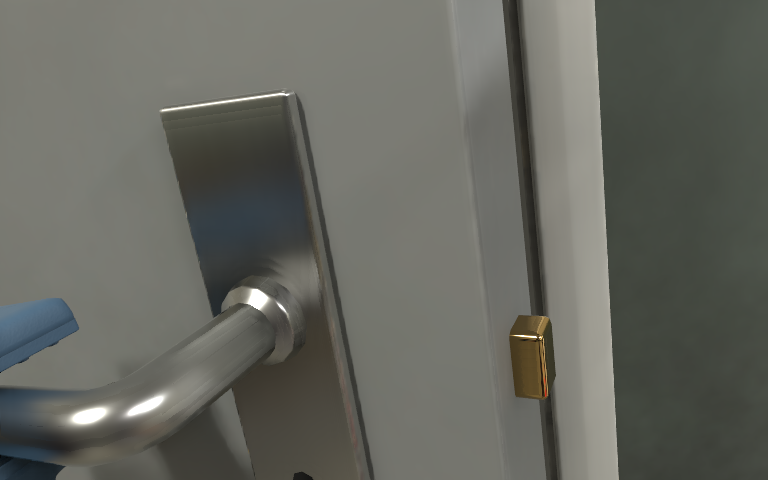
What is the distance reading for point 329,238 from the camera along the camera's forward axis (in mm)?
155

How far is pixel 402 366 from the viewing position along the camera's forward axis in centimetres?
15.9

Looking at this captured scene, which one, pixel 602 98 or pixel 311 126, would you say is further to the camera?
pixel 602 98

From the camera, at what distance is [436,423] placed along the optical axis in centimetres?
16.0

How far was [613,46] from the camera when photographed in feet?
1.779

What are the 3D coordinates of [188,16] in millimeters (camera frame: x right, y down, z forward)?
(-49, -56, 151)

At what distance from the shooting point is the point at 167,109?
0.518 ft

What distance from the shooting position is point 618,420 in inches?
25.85

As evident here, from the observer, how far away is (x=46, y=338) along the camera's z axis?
0.152 m

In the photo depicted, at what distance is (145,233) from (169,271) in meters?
0.014

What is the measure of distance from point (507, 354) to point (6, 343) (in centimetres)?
12.2

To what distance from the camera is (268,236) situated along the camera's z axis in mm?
157

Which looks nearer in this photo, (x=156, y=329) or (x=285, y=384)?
(x=285, y=384)

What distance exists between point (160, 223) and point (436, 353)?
0.297ft

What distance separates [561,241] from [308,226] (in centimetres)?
35.6

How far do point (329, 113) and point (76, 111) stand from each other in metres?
0.087

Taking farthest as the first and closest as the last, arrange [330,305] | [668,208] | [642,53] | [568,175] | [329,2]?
[668,208]
[642,53]
[568,175]
[330,305]
[329,2]

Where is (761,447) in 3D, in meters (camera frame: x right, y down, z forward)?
(0.415, 0.228, 0.666)

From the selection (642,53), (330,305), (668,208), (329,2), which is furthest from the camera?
(668,208)

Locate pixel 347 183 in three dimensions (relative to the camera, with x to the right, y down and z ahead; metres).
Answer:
(-0.009, -0.014, 0.147)

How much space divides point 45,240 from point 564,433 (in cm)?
45.0

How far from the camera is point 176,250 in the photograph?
18.1 cm

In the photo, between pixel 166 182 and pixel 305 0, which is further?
pixel 166 182
